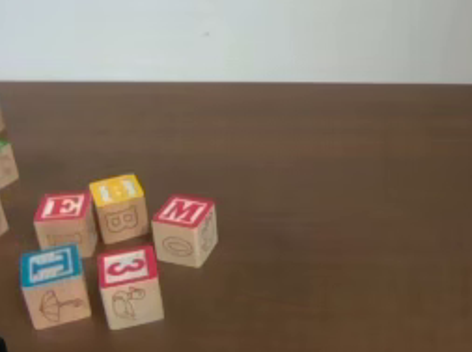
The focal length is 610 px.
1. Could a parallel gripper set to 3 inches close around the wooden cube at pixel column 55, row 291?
yes
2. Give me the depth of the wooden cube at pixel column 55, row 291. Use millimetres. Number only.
323
